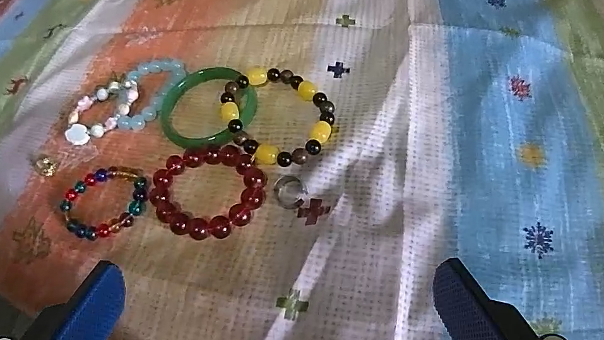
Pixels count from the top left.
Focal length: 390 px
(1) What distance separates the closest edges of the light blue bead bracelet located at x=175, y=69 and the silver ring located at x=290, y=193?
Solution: about 113 millimeters
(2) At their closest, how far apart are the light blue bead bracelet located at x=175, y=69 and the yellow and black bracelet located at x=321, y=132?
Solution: about 53 millimeters
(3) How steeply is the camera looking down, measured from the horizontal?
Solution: about 58°
